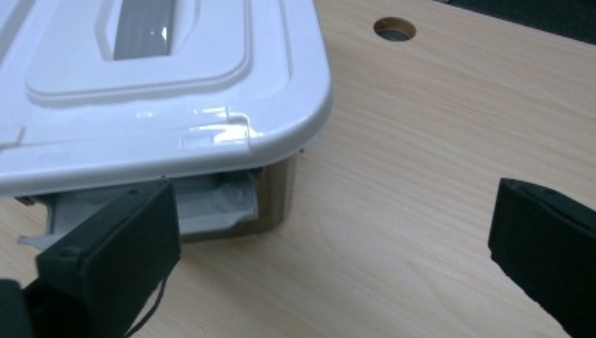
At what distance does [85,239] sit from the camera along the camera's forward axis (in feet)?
0.201

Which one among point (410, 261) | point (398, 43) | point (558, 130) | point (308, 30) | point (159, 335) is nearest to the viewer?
point (308, 30)

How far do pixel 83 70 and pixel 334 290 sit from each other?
18.9 centimetres

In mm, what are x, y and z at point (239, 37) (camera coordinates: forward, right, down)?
(161, -28, -63)

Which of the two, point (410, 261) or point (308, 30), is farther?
point (410, 261)

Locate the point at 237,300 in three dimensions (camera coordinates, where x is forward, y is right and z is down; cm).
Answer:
(22.1, -3.9, 8.6)

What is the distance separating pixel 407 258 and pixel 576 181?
16.5 centimetres

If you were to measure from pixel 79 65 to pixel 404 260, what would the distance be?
223 mm

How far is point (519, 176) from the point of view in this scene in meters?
0.272

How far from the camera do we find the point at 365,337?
0.682ft

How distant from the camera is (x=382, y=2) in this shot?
1.380 ft

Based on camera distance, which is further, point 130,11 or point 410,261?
point 410,261

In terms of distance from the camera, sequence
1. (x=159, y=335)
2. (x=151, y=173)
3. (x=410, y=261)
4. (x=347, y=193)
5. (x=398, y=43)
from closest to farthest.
(x=151, y=173), (x=159, y=335), (x=410, y=261), (x=347, y=193), (x=398, y=43)

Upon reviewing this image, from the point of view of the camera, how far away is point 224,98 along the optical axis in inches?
5.68

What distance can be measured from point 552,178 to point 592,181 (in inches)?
1.28

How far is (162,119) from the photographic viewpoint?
13.9 cm

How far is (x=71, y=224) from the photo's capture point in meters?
0.148

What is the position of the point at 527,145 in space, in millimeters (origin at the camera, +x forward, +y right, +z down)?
(290, 203, -20)

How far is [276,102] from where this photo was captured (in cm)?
13.5

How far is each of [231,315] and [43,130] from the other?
0.149 meters

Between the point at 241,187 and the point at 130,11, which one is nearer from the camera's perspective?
the point at 241,187

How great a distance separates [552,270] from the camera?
70 mm

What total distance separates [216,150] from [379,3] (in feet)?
1.247
